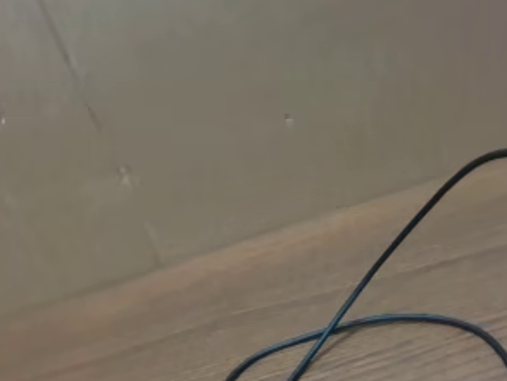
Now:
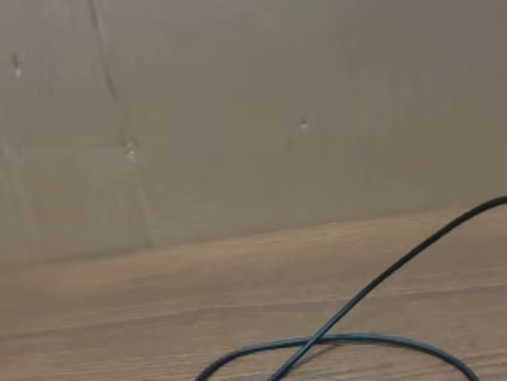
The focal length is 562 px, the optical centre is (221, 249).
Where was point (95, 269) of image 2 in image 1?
[111, 297]
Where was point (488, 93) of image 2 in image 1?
[466, 53]
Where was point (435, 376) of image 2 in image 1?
[454, 346]
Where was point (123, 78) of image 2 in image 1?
[103, 107]
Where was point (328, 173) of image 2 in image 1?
[321, 161]
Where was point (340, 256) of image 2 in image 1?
[346, 241]
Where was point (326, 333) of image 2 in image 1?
[340, 321]
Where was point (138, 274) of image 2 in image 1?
[153, 295]
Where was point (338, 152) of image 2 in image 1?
[327, 139]
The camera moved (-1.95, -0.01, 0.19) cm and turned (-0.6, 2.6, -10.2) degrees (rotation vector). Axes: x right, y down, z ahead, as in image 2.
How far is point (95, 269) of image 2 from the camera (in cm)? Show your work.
Match in image 1: (111, 297)
Lens distortion: small
Corrected for the turn = (111, 297) rotated by (0.6, -2.6, 10.2) degrees = (78, 269)
Disparity in x = 78 - 95 = -17 px
Pixels from centre = 78 - 221 = -143 px
Depth = (focal length × move right - pixels from centre × move ahead) / disparity = (562 × (-1.95) - (-143) × 0.19) / (-17) = (-1095.9 - (-27.17)) / (-17) = -1068.73 / (-17) = 62.9 cm
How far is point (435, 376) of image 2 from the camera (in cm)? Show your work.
Match in image 1: (454, 346)
Lens distortion: small
Corrected for the turn = (454, 346) rotated by (0.6, -2.6, 10.2) degrees = (405, 375)
Disparity in x = 405 - 435 = -30 px
Pixels from centre = 405 - 221 = 184 px
Depth = (focal length × move right - pixels from centre × move ahead) / disparity = (562 × (-1.95) - 184 × 0.19) / (-30) = (-1095.9 - 34.96) / (-30) = -1130.86 / (-30) = 37.7 cm
